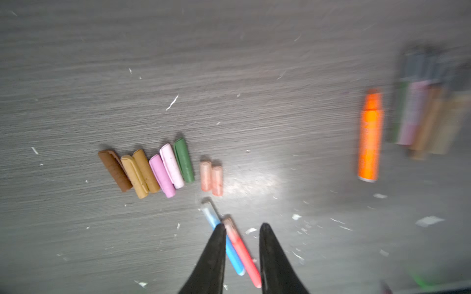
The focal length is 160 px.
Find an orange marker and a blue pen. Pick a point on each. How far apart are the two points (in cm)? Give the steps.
Orange marker: at (372, 113), depth: about 21.6 cm
Blue pen: at (206, 207), depth: about 23.7 cm
Offset across the image: about 25.3 cm
Depth offset = 23.7 - 21.6 = 2.1 cm
Distance = sqrt(offset across the image^2 + depth offset^2) = sqrt(25.3^2 + 2.1^2) = 25.4 cm
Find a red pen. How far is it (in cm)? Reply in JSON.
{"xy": [233, 234], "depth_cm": 25.0}
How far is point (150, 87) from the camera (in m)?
0.203
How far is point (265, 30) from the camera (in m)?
0.196
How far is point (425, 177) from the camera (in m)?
0.260
